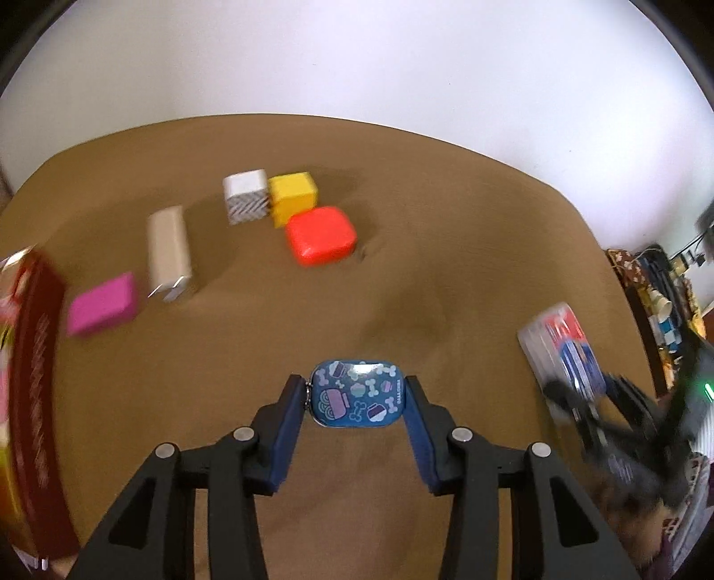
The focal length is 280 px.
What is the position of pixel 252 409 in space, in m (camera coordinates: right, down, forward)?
(-0.062, 0.061, 0.151)

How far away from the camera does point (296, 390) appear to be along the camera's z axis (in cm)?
10.0

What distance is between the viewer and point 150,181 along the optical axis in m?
0.22

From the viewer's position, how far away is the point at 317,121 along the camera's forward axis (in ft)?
1.11

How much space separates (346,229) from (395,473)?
0.584ft

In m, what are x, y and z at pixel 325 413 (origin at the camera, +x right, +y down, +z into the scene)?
(-0.011, 0.041, 0.102)

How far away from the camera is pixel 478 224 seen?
0.29 metres

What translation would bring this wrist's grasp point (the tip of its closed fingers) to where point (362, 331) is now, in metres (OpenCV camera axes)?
(0.006, -0.019, 0.062)

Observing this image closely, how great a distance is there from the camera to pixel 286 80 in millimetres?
296

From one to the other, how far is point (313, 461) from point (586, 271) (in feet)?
1.52

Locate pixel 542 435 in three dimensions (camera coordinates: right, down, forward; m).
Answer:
(0.165, 0.110, 0.178)

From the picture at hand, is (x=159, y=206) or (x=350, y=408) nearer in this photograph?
(x=350, y=408)

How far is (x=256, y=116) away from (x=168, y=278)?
1.059 feet

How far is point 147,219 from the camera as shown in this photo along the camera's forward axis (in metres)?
0.20

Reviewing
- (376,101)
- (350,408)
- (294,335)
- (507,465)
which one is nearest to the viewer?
(507,465)

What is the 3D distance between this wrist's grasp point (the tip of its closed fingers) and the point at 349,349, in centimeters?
5.4

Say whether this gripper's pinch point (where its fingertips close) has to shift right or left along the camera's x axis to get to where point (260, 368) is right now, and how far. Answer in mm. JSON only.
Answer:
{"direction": "left", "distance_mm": 59}

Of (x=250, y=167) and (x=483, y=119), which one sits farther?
(x=483, y=119)

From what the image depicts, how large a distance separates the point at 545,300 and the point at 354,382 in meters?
0.27

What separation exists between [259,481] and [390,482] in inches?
4.53

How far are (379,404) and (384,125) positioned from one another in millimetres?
440

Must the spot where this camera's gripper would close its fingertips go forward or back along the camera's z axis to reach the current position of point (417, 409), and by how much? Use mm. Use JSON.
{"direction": "back", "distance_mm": 42}

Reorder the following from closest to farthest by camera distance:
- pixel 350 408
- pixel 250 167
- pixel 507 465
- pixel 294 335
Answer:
1. pixel 507 465
2. pixel 350 408
3. pixel 294 335
4. pixel 250 167

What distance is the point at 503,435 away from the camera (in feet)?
0.57

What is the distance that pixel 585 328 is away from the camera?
0.832ft

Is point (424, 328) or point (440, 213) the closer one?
point (424, 328)

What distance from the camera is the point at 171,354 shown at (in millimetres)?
153
